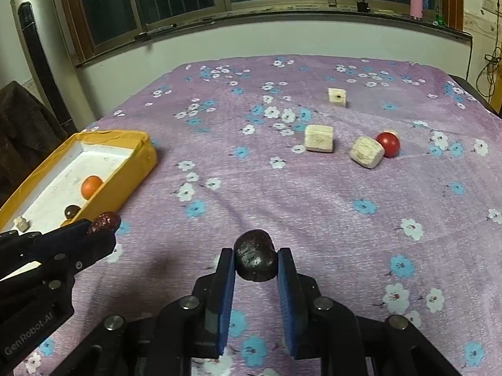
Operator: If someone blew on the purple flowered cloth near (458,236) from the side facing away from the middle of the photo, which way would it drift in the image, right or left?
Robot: left
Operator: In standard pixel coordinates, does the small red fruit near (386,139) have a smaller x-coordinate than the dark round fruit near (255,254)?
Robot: no
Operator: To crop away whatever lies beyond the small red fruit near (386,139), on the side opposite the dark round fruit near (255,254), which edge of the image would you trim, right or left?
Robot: right
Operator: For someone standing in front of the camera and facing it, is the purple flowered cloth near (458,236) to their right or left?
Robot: left
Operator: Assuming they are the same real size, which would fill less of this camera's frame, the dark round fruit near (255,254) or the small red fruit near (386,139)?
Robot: the small red fruit
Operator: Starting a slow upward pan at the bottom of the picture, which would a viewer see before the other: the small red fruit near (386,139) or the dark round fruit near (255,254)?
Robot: the dark round fruit
